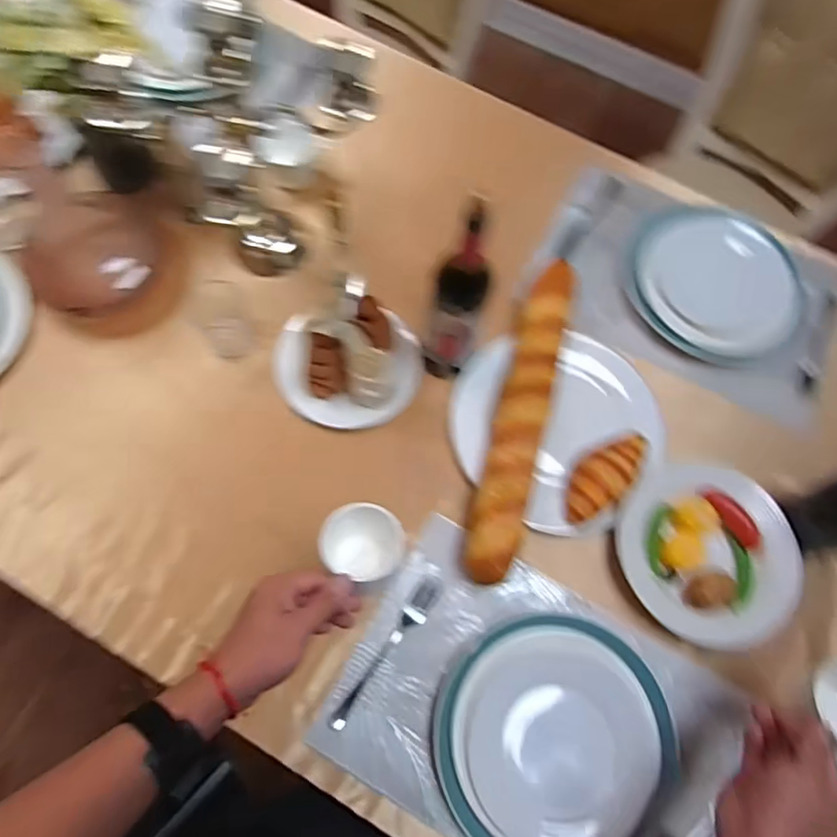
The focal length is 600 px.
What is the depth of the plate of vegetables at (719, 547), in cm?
76.7
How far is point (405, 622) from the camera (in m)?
0.715
